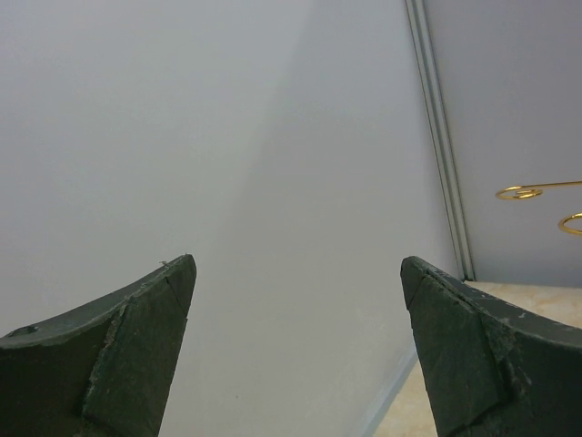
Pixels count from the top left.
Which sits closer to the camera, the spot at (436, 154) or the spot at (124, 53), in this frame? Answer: the spot at (124, 53)
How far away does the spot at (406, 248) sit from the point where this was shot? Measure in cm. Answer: 68.3 cm
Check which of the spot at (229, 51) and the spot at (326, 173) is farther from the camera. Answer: the spot at (326, 173)
